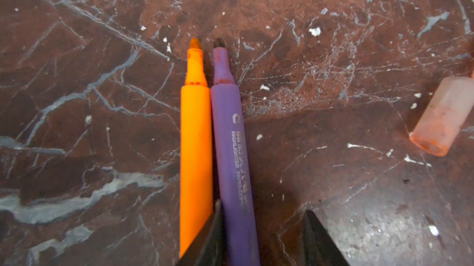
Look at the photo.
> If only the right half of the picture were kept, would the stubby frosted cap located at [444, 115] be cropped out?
no
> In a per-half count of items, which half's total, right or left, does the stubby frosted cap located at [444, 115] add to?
right
